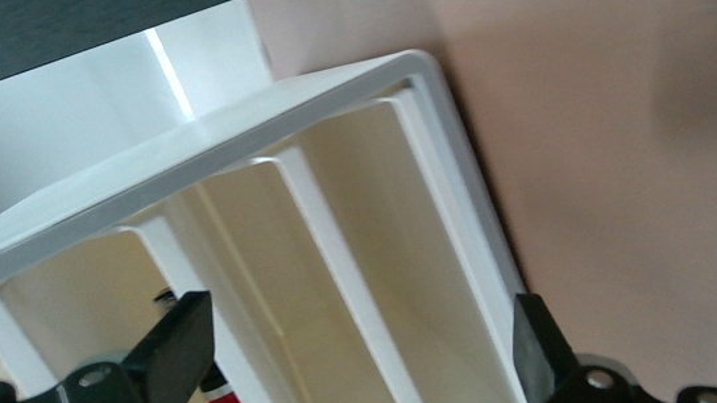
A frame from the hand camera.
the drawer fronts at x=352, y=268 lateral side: left
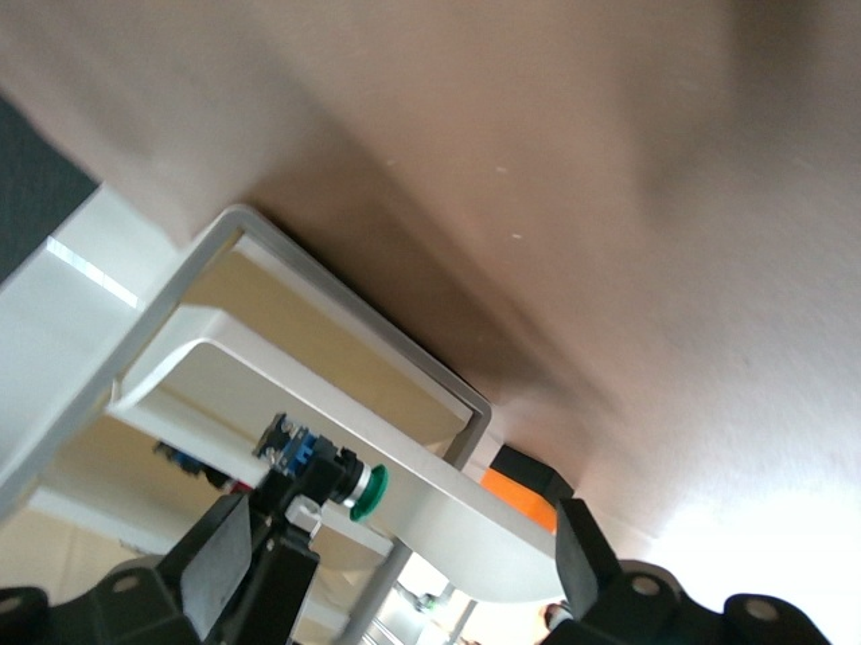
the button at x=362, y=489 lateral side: left
